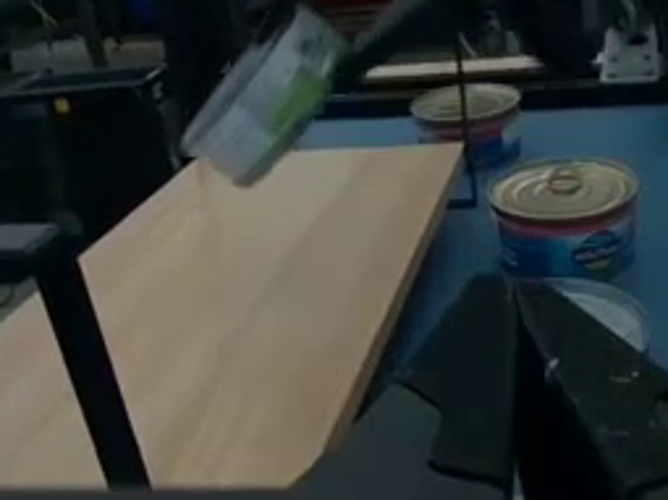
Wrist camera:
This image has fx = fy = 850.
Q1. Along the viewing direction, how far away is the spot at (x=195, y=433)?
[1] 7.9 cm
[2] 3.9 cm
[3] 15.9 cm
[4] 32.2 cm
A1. 4

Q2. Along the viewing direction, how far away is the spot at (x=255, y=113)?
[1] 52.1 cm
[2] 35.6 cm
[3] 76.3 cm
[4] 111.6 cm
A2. 2

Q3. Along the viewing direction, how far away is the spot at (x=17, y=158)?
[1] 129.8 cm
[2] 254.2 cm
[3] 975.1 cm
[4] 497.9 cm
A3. 2

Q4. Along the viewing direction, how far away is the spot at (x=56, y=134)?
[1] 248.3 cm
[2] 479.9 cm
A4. 1

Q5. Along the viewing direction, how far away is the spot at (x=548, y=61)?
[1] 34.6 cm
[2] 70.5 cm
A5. 1

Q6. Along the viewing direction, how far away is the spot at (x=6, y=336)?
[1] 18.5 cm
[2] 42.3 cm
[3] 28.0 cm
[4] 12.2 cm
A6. 2

